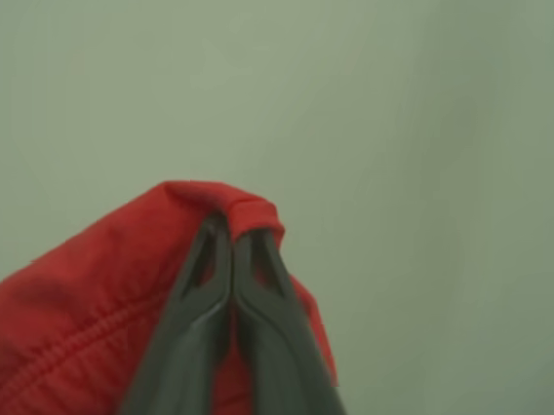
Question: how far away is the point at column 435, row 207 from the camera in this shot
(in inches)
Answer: Around 25.7 in.

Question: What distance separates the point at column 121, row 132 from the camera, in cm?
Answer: Around 41.6 cm.

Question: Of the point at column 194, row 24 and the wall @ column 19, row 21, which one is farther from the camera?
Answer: The point at column 194, row 24.

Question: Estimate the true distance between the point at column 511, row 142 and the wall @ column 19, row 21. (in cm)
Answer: Around 62.7 cm.

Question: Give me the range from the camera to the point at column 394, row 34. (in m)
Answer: Around 0.534 m.

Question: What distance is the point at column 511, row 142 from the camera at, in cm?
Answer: Around 69.5 cm.

